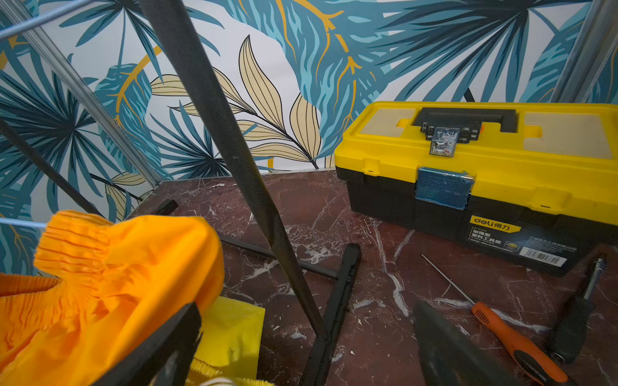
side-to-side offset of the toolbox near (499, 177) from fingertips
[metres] Estimate: 0.237 metres right.
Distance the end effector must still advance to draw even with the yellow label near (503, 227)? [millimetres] Close to 192 millimetres.
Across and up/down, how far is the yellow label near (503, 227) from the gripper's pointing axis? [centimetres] You'd move 28.0 centimetres right and 9.3 centimetres down.
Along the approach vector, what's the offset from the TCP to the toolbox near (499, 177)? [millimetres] Around 183 millimetres forward.
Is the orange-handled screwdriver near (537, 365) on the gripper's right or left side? Hmm, right.
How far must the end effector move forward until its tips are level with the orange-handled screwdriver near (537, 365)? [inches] Estimated 2.9 inches.
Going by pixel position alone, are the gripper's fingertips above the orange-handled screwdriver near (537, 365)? Yes.
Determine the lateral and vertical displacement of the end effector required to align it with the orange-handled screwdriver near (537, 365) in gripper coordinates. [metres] Move 0.256 metres right and 0.179 metres down.
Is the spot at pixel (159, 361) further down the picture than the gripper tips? Yes.
